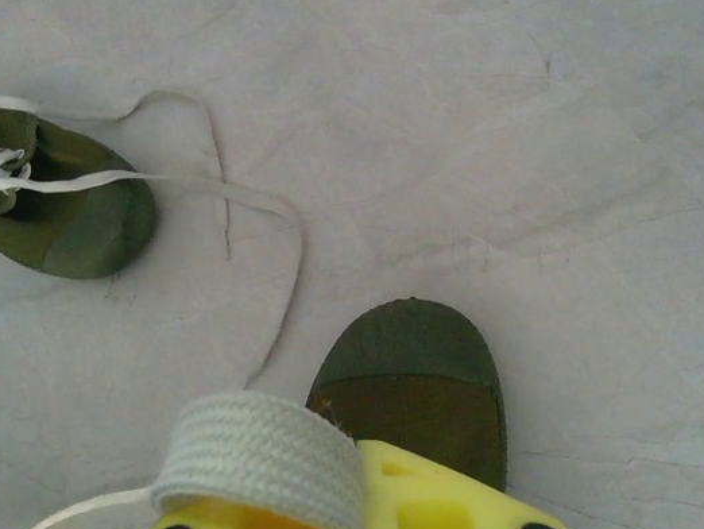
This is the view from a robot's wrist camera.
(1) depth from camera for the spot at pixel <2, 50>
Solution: Around 48.8 cm
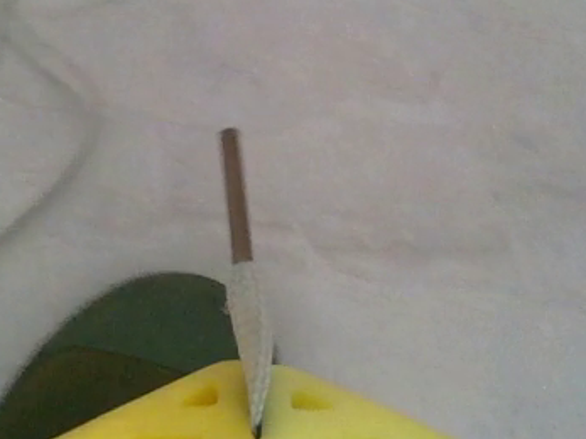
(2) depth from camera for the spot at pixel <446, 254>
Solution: Around 31.1 cm
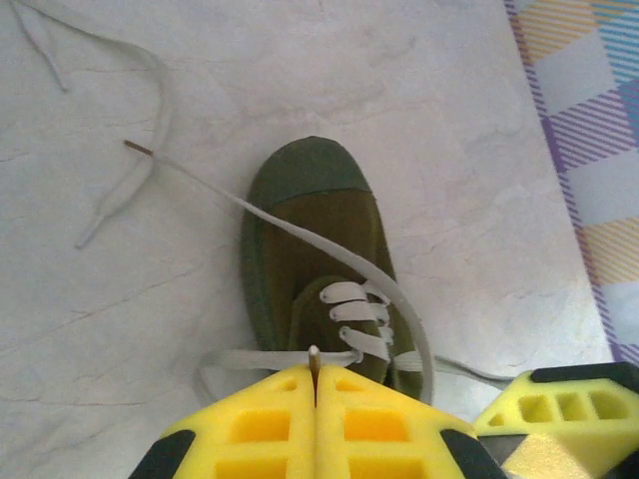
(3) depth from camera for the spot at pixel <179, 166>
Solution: Around 22.4 cm
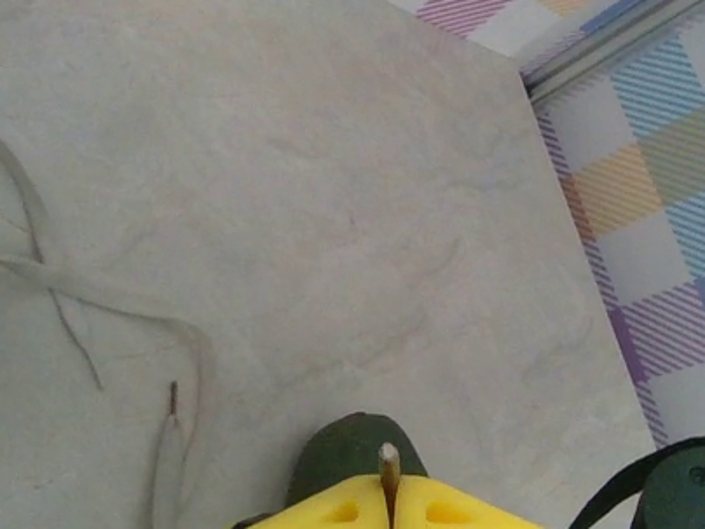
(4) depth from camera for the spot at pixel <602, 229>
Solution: Around 81.0 cm
